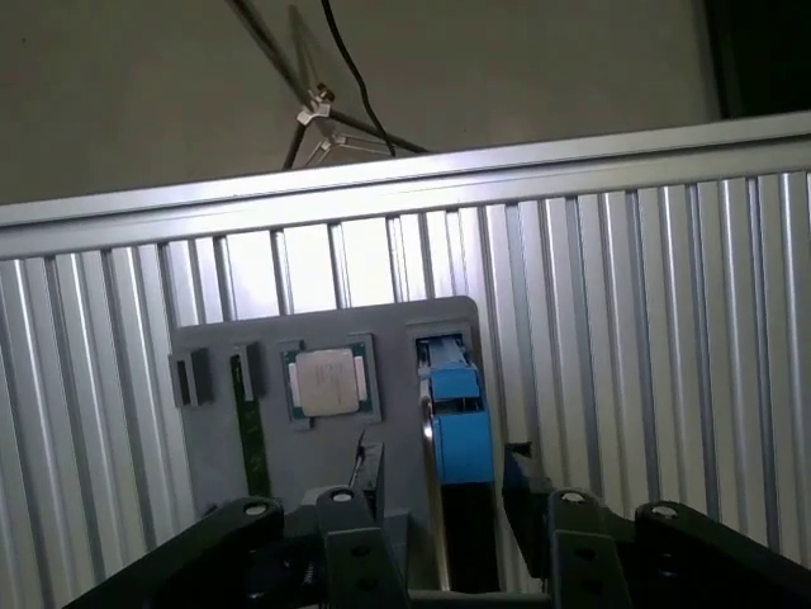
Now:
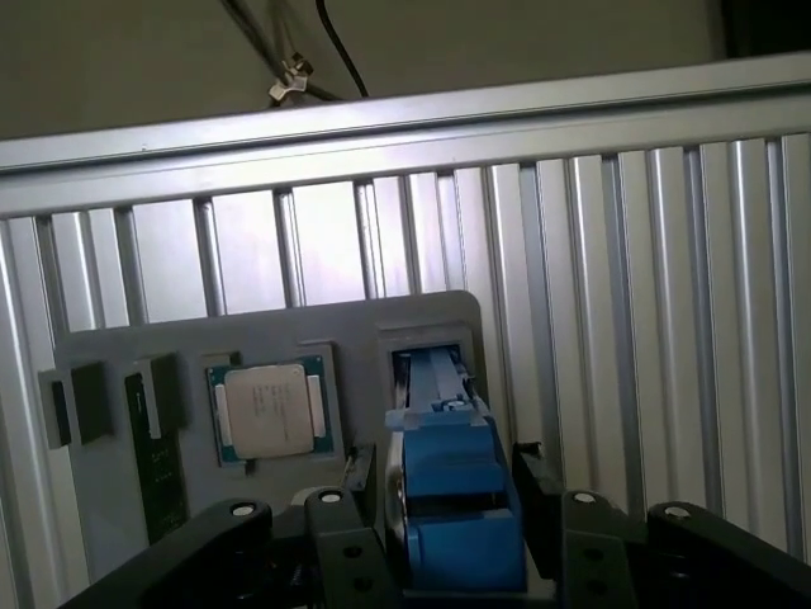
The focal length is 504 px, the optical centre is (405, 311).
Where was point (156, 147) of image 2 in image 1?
[242, 193]
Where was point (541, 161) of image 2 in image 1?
[524, 202]
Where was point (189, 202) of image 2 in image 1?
[267, 232]
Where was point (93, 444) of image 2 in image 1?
[199, 407]
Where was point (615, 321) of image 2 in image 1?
[577, 318]
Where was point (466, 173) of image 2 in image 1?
[467, 210]
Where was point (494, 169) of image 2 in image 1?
[488, 208]
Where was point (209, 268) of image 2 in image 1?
[281, 280]
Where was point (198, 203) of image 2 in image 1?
[272, 232]
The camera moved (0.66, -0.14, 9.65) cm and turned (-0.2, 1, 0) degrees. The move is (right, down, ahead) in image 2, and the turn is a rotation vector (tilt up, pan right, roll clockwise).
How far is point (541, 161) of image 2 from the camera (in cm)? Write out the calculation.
Same point in image 1: (524, 202)
Lens distortion: small
Without the rotation = (524, 202) rotated by (0.2, -1, 0) degrees = (515, 201)
Shift in y = 201 − 161 = 40 px
Pixels from centre = 201 − 311 = -110 px
Depth = (focal length × move down − pixels from centre × move ahead) ÷ shift = (504 × (-0.14) − (-110) × 9.65) ÷ 40 = (-70.56 − (-1061.5)) ÷ 40 = 990.94 ÷ 40 = 24.8 cm
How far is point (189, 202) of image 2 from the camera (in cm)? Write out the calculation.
Same point in image 1: (267, 232)
Lens distortion: small
Without the rotation = (267, 232) rotated by (0.2, -1, 0) degrees = (257, 230)
Shift in x = 257 − 189 = 68 px
Pixels from centre = 257 − 405 = -148 px
Depth = (focal length × move right − pixels from centre × move ahead) ÷ shift = (504 × 0.66 − (-148) × 9.65) ÷ 68 = (332.64 − (-1428.2)) ÷ 68 = 1760.84 ÷ 68 = 25.9 cm
